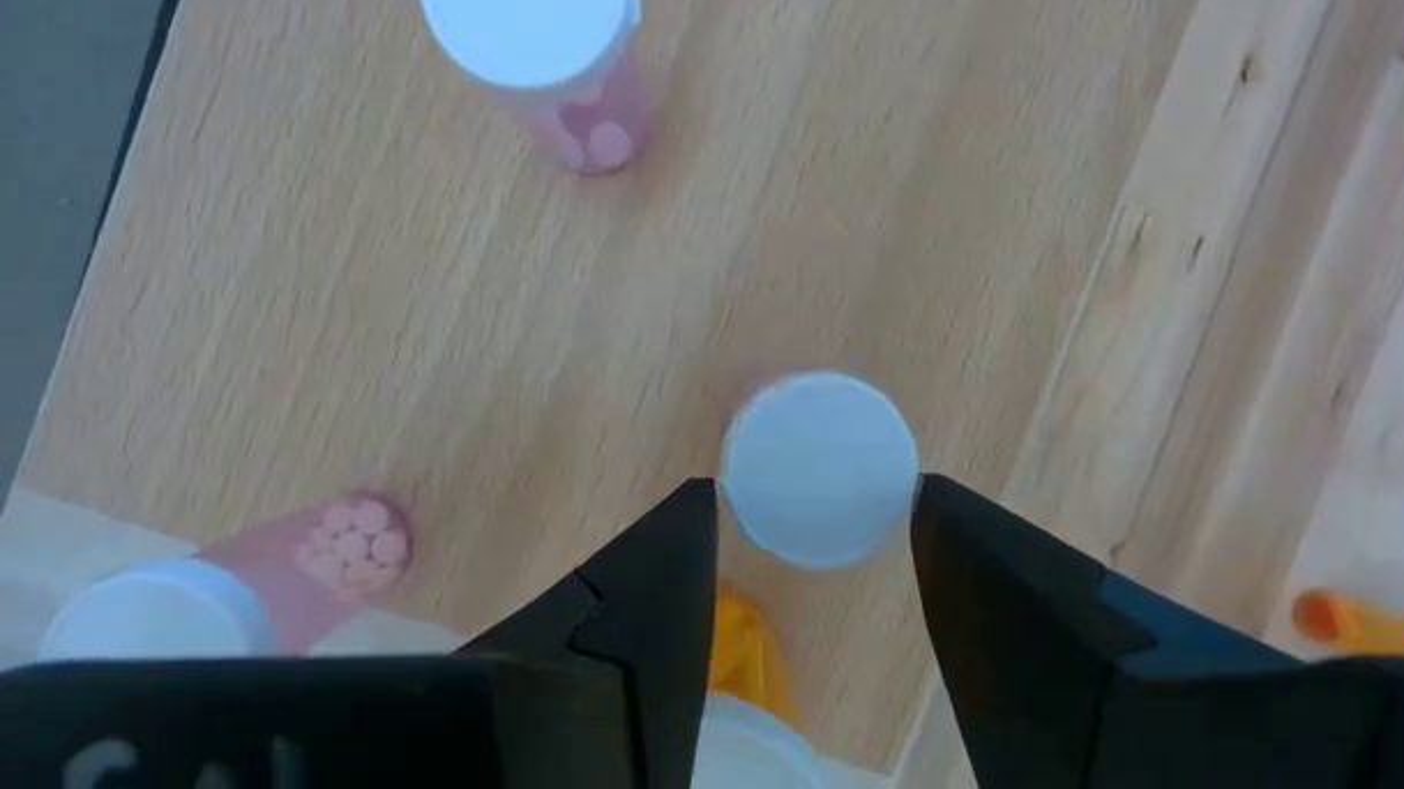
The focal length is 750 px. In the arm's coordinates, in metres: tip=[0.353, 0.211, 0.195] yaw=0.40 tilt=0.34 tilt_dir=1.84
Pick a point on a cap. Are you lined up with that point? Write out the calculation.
Cap: at (821, 467)
Where the gripper would land: (814, 511)
Offset right in the picture ≈ 0.000 m
Offset up in the picture ≈ 0.008 m
Picture right, in the arm's axes = (cos(yaw), sin(yaw)) = (cos(0.40), sin(0.40)) = (0.921, 0.389)
Picture up, in the arm's axes = (-sin(yaw), cos(yaw)) = (-0.389, 0.921)
Move = offset right × picture right + offset up × picture up = 0.000 × (0.921, 0.389) + 0.008 × (-0.389, 0.921) = (-0.003, 0.007) m
Goal = tip + move = (0.353, 0.211) + (-0.003, 0.007) = (0.350, 0.218) m
Length of the move = √((-0.003)² + 0.007²) = 0.008 m
Lined up (within 0.02 m)? 0.008 < 0.02, so yes
